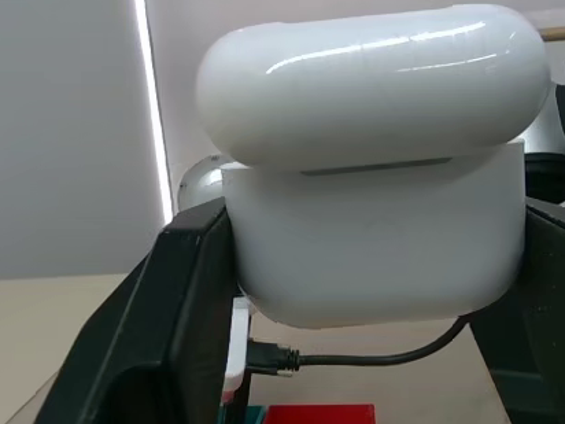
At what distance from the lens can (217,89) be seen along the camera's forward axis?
74 millimetres

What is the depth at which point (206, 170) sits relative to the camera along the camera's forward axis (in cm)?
33.7

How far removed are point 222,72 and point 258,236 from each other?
0.028 m

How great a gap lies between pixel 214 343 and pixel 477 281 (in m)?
0.042

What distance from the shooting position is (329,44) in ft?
0.236

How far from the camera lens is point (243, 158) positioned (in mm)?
79

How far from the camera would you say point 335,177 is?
85 mm

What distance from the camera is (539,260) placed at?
0.084 metres

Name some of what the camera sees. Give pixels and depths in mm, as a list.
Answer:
- white case (368, 165): 82 mm

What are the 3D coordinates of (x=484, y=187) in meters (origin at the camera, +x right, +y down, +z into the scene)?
(0.032, -0.004, 0.083)

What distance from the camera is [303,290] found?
9.0cm

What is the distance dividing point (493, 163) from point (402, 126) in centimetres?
1.9

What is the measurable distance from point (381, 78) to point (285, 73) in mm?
13

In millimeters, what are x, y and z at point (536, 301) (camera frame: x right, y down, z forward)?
(41, 14, 85)

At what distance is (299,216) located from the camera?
87mm
